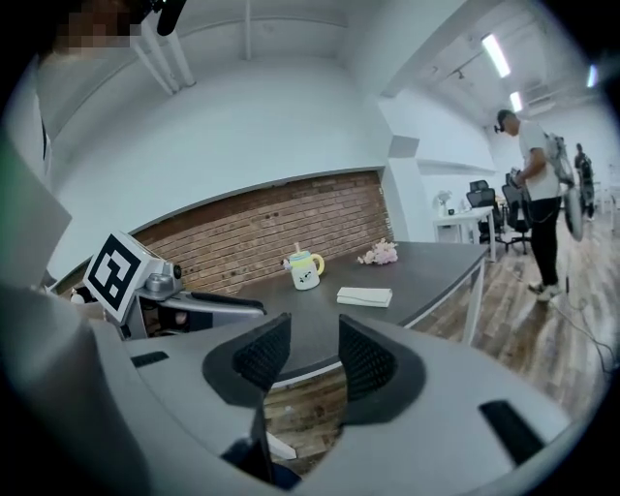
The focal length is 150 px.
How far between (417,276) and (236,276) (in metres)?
1.149

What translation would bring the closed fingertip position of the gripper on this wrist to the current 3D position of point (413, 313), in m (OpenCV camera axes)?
(0.254, 0.109, 0.186)

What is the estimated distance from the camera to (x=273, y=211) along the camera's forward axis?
111.8cm

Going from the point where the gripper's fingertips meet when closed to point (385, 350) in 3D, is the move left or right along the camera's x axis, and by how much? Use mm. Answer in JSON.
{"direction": "right", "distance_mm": 45}

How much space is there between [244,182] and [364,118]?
4.270ft

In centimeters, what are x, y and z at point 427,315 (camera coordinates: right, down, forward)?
(30.9, 18.3, 30.6)

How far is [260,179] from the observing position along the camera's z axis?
963mm

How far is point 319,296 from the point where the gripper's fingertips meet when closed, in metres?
0.454

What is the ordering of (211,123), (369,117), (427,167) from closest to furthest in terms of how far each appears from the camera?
1. (211,123)
2. (369,117)
3. (427,167)

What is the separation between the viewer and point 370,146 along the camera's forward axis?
1150 mm

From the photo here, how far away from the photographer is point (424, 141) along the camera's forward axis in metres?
1.344

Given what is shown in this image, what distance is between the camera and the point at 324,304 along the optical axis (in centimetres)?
47.1

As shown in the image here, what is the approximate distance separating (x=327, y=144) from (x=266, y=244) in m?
0.954

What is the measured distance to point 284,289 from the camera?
2.357 ft

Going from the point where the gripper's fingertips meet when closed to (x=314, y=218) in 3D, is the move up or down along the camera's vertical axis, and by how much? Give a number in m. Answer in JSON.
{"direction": "up", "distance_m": 0.281}

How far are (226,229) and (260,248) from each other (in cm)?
30.9

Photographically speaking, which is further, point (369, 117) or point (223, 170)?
point (369, 117)

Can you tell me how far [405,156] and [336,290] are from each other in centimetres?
146.1

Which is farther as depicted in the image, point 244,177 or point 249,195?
point 249,195

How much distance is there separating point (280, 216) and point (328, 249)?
1.579ft

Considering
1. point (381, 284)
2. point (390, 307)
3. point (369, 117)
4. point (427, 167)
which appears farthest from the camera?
point (427, 167)

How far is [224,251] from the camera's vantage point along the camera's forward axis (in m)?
1.045

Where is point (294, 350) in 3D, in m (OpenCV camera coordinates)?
(-0.036, 0.240, 0.295)

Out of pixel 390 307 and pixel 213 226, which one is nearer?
pixel 390 307

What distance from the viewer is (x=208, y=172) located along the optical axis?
87.6 cm

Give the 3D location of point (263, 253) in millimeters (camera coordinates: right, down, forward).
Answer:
(-365, 57, 1113)

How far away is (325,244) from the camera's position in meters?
1.218
